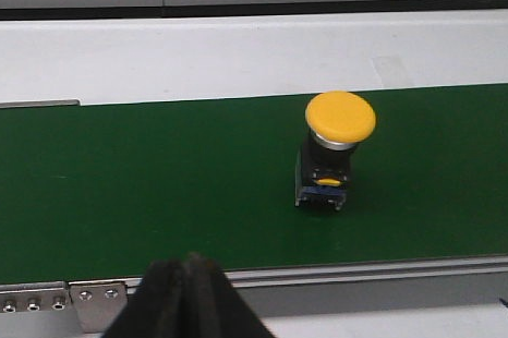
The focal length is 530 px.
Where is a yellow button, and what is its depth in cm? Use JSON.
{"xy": [339, 116], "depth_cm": 30.6}
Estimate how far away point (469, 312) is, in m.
0.378
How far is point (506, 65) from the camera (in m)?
0.544
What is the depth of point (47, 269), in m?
0.322
